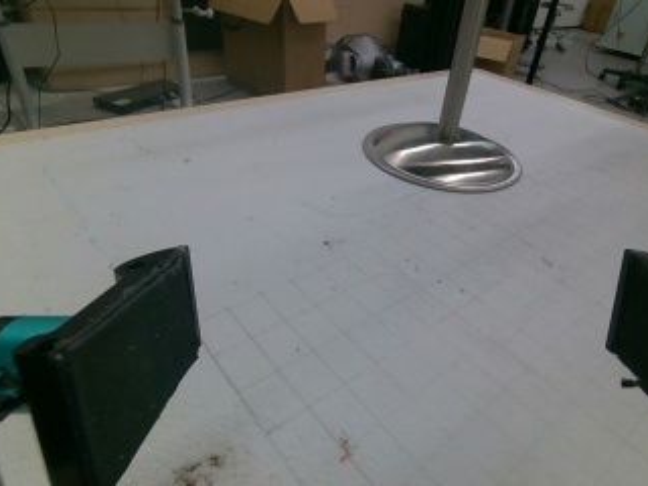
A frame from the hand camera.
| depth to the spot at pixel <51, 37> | 158.1cm |
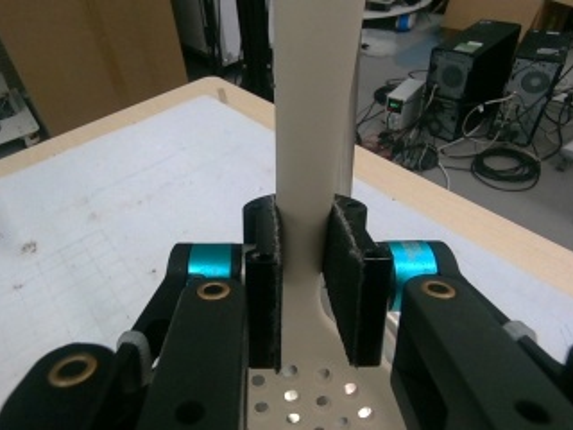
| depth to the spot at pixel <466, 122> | 158.7cm |
